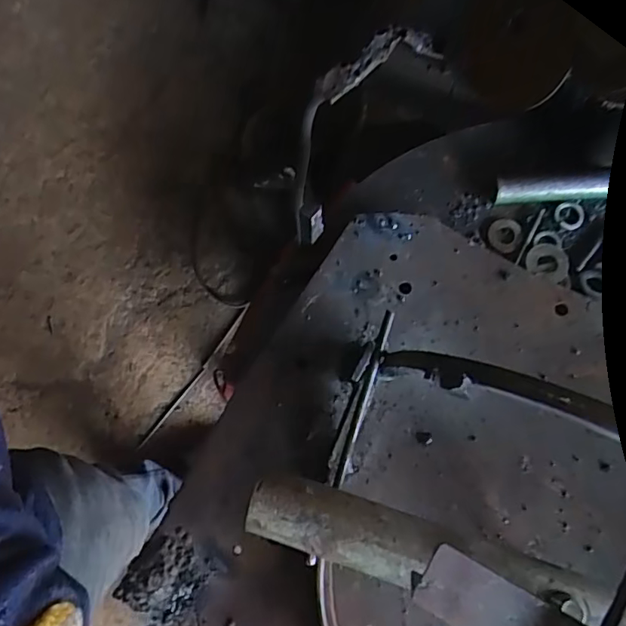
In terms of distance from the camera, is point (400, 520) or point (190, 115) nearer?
point (400, 520)

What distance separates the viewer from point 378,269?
34.6 centimetres

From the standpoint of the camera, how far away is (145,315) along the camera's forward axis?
3.906 ft

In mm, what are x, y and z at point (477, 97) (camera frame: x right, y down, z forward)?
(130, -170, 438)

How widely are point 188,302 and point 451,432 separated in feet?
3.090

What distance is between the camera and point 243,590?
29.8 centimetres

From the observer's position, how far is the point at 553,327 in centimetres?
33.7

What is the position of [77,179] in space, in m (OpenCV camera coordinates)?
(-0.529, -0.300, 1.243)

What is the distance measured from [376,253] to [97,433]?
95.4 centimetres

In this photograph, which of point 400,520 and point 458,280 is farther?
point 458,280

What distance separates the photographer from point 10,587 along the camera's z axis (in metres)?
0.173

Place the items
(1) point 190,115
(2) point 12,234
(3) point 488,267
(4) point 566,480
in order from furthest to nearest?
(1) point 190,115 > (2) point 12,234 > (3) point 488,267 > (4) point 566,480

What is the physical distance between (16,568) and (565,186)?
1.200ft

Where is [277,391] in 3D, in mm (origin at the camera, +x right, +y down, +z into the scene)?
(-21, 47, 331)

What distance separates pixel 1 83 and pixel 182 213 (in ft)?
1.832

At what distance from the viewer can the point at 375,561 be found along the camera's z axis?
0.255 m

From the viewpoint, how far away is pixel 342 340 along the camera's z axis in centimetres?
33.6

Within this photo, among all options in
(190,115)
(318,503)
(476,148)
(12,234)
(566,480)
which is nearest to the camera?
(318,503)

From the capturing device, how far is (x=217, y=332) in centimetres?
117.6

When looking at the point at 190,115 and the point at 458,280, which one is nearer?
the point at 458,280

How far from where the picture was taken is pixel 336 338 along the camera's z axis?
13.24 inches

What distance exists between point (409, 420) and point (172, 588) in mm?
158

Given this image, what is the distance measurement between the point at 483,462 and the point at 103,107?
1.323 metres
